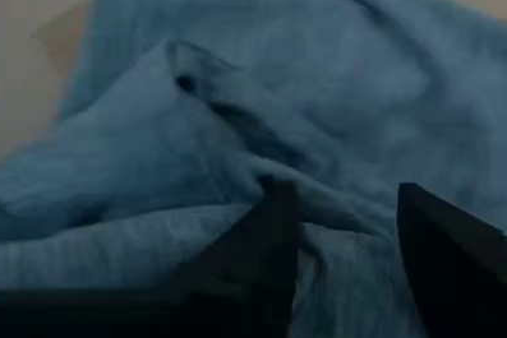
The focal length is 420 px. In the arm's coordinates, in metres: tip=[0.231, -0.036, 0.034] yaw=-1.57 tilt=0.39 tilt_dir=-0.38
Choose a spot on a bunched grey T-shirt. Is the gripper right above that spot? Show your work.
Bunched grey T-shirt: pixel (341, 242)
Spot straight below the gripper: (345, 195)
Error right in the image ~ 0.000 m
Error up in the image ~ -0.015 m
Image right, in the arm's axes = (cos(yaw), sin(yaw)) = (cos(-1.57), sin(-1.57)) = (0.001, -1.000)
Image up, in the arm's axes = (-sin(yaw), cos(yaw)) = (1.000, 0.001)
Move = error right * image right + error up * image up = 0.000 * (0.001, -1.000) + (-0.015) * (1.000, 0.001) = (-0.015, 0.000) m
Goal = tip + move = (0.231, -0.036) + (-0.015, 0.000) = (0.216, -0.036) m
Distance to move = sqrt((-0.015)**2 + 0.000**2) = 0.015 m
Lined up (within 0.02 m)? 0.015 < 0.02, so yes
